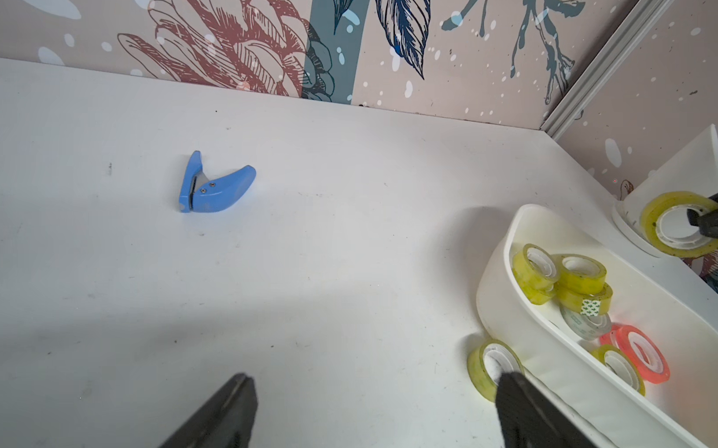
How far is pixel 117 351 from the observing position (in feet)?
0.614

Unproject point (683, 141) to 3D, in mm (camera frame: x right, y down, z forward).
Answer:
(653, -154, 547)

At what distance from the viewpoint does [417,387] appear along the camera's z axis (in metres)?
0.224

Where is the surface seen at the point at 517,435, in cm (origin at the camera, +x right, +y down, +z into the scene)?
(4.5, 5.6, 8.2)

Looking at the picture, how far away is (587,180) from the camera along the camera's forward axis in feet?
1.974

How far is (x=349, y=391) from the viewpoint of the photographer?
0.685ft

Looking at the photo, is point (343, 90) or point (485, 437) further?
point (343, 90)

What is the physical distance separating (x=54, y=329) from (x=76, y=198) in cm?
10.0

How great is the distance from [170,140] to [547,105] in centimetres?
82.5

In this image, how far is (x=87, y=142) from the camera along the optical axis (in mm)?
275

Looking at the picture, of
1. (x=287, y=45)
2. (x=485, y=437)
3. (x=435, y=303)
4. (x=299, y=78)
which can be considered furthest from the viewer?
(x=299, y=78)

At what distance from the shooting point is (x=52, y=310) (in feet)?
0.626

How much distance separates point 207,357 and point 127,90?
297 millimetres

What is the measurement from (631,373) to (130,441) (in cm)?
40.2

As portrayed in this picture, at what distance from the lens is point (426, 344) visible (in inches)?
9.76

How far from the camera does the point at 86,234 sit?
0.738 feet

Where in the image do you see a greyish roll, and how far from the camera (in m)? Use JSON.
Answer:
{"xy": [585, 321], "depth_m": 0.301}

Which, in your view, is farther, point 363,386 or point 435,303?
point 435,303
